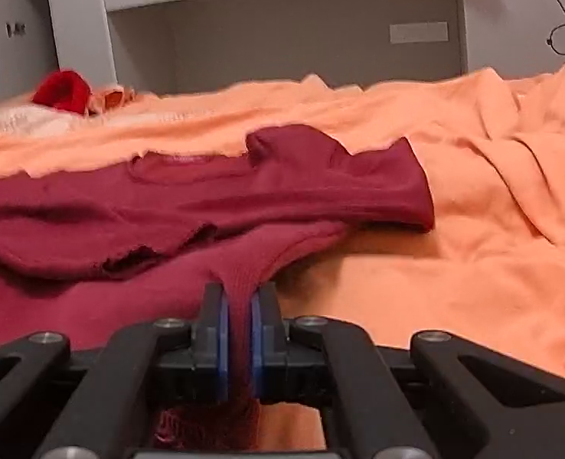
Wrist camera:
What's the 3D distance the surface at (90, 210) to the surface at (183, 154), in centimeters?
22.8 centimeters
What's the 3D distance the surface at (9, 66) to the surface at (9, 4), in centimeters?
29.1 centimeters
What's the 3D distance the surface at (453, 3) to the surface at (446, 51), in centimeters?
21.3 centimeters
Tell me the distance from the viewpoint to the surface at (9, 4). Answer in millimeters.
2186 millimeters
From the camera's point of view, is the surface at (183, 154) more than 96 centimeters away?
no
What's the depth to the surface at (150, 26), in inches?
93.5 inches
